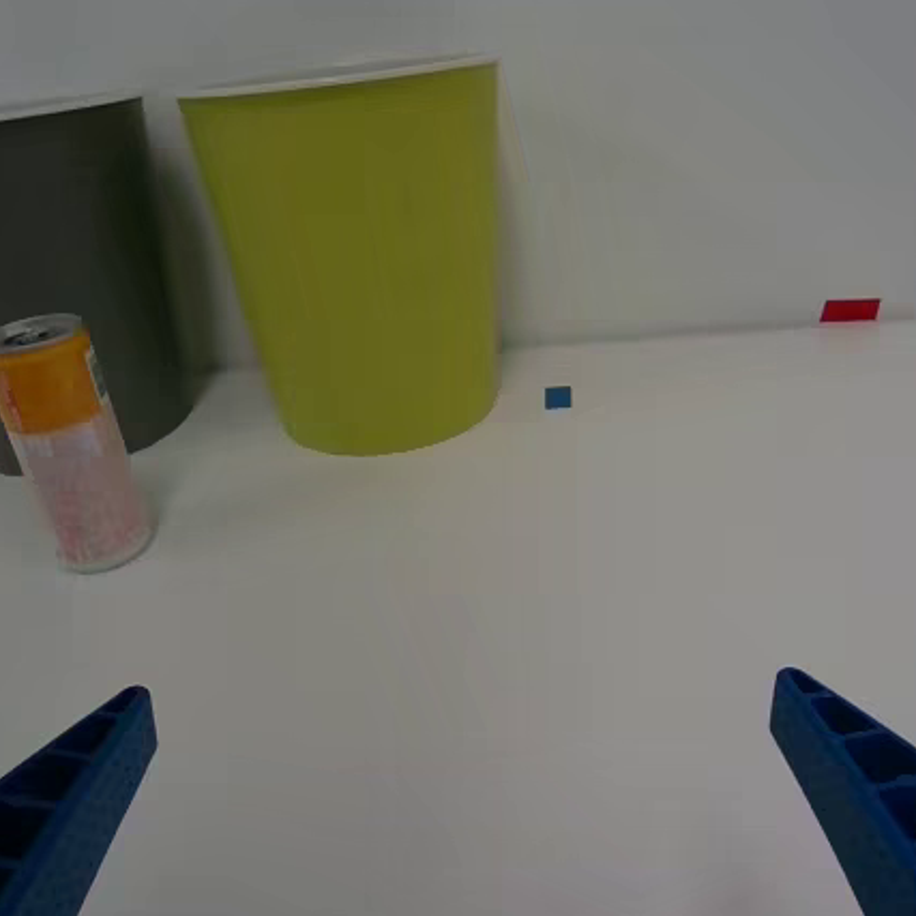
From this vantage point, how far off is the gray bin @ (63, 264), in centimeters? 51.3 cm
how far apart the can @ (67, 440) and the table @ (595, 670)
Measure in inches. 11.2 in
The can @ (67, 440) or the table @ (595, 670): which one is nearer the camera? The table
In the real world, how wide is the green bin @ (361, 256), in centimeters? 17.4 cm
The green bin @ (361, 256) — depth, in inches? 18.9 in
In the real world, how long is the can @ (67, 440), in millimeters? 140 mm
